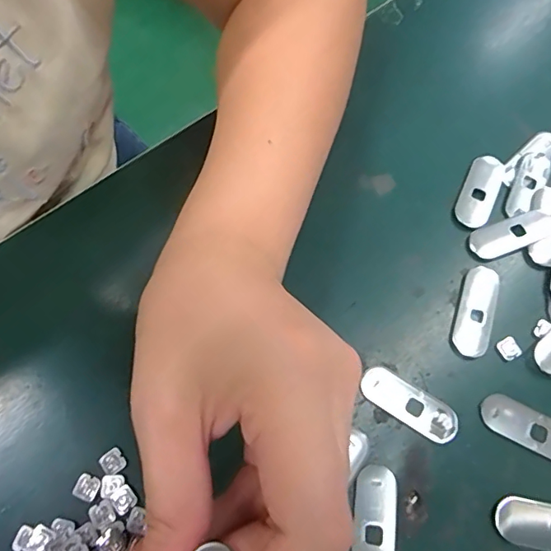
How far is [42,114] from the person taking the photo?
22.4cm

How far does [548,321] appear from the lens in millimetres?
260

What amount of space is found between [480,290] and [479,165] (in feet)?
0.262

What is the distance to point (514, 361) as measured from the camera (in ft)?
0.823

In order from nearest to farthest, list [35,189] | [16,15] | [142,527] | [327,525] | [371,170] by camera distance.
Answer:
[327,525] → [16,15] → [142,527] → [35,189] → [371,170]

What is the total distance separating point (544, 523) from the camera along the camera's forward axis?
0.728 feet

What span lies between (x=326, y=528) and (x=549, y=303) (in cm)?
21.4

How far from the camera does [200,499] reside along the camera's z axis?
5.33 inches

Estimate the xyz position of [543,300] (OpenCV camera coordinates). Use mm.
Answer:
(146, 13, 265)

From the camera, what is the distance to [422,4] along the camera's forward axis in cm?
33.9

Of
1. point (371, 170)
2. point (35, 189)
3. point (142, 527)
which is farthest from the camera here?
point (371, 170)

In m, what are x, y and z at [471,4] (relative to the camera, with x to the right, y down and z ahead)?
(0.142, -0.196, 0.345)

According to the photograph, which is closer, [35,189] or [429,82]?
[35,189]

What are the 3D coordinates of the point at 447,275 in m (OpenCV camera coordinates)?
(0.095, 0.000, 0.268)

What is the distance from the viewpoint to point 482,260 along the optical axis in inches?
10.68

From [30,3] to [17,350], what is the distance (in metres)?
0.211

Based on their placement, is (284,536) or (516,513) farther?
(516,513)

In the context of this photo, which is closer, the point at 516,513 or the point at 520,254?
the point at 516,513

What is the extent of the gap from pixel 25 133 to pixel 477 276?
0.795 ft

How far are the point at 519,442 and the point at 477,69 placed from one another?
23.9 centimetres

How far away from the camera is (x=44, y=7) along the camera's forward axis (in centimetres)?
19.8

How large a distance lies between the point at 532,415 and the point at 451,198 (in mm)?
124

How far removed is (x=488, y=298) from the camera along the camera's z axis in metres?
0.260
